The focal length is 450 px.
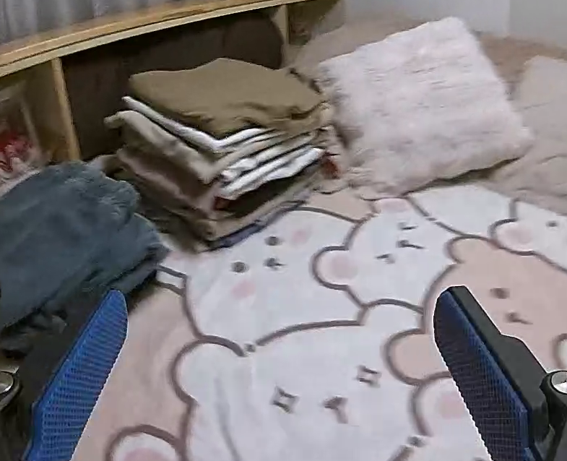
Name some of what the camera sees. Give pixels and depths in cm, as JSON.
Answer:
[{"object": "folded grey-blue garment", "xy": [55, 238], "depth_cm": 54.9}]

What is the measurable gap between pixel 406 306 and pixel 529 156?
457 mm

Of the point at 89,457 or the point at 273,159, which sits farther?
the point at 273,159

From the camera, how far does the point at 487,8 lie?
1.110 meters

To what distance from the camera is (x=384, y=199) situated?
0.842 meters

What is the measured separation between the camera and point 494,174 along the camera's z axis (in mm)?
836

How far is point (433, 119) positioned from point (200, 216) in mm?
479

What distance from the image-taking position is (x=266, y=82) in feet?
2.531

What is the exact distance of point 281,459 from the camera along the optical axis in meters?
0.413

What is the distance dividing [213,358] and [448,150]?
58.5cm

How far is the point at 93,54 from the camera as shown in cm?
79.1

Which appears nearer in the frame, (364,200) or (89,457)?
(89,457)

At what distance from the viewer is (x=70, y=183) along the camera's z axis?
0.600 metres

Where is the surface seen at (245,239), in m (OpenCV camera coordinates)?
(-0.064, 0.016, 0.755)

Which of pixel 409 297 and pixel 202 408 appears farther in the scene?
pixel 409 297

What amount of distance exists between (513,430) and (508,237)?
705 mm

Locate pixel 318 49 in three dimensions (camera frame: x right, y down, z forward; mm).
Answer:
(87, -444, 1043)

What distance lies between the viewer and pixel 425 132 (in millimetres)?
821
